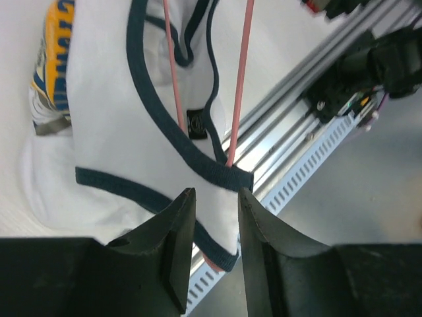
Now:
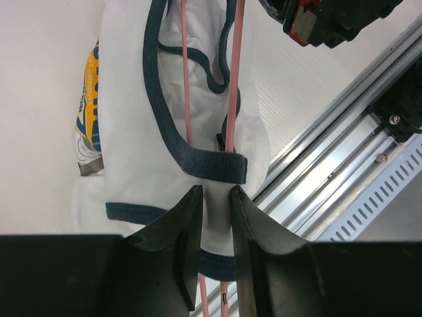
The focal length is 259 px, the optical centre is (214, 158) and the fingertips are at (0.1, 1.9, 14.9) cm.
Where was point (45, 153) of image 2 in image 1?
out of view
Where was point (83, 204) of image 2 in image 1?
[39, 166]
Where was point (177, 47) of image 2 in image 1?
[149, 14]
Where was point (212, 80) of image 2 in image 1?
[180, 54]
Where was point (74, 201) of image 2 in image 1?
[25, 164]
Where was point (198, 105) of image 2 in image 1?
[165, 75]
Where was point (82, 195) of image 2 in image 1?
[37, 156]
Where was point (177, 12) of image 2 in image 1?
out of view
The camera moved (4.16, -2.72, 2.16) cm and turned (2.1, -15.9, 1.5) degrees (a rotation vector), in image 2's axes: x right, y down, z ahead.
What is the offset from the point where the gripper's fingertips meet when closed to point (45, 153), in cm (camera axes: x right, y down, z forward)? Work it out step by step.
Same point in image 1: out of view, so can't triangulate
Estimated depth ≈ 30.6 cm
Right of the camera ≈ -20.3 cm
Down from the camera ≈ -0.6 cm
Offset = (right, down, depth) - fingertips = (-20.3, -0.6, 30.6) - (0.1, 1.9, 14.9) = (-20.4, -2.5, 15.7) cm
Between the fingers? no
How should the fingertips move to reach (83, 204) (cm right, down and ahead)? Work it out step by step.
Same point in image 1: (39, 166)
Lens distortion: small
Corrected for the turn = (39, 166) rotated by (-2.1, 15.9, -1.5) degrees = (129, 177)
Disparity in x = 129 - 83 = 46 px
Pixels from centre = 129 - 214 = -85 px
Depth = (focal length * move right - pixels from centre * move ahead) / disparity = (259 * 4.16 - (-85) * 2.16) / 46 = (1077.44 - (-183.6)) / 46 = 1261.04 / 46 = 27.4 cm
Right of the camera = (x - centre x) * depth / focal length = (83 - 214) * 27.4 / 259 = -13.9 cm
Down from the camera = (y - centre y) * depth / focal length = (204 - 158) * 27.4 / 259 = 4.9 cm
Offset = (right, down, depth) - fingertips = (-13.9, 4.9, 27.4) - (0.1, 1.9, 14.9) = (-14.0, 3.0, 12.5) cm
Between the fingers? no
